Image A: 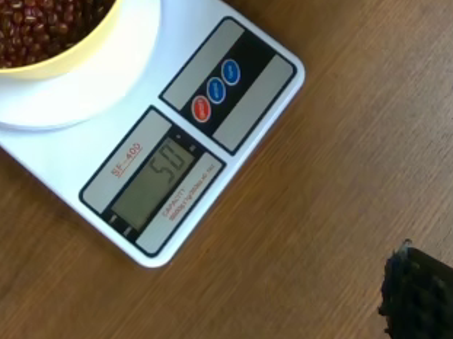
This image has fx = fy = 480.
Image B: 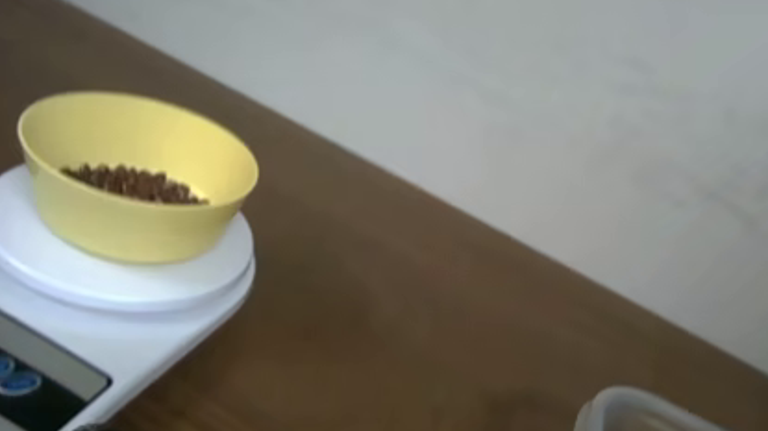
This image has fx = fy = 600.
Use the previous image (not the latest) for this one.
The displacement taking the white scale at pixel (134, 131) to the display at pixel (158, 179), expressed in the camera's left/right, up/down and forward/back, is 0.5 inches right, 1.1 inches down and 0.1 inches back.
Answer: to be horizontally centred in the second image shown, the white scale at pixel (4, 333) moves right.
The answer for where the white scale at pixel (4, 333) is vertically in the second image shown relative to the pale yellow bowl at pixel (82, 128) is down.
